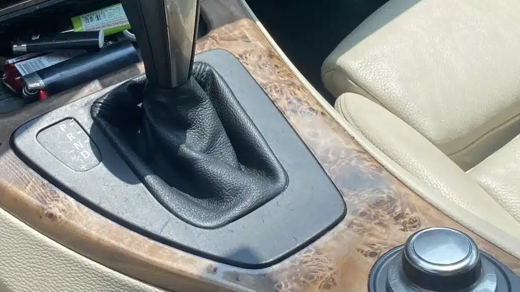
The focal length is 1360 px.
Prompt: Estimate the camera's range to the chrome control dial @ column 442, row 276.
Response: 72.9 cm, roughly.

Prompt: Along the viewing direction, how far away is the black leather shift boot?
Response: Around 82.5 cm.

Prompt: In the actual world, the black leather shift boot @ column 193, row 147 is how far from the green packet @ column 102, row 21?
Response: I get 14.6 cm.

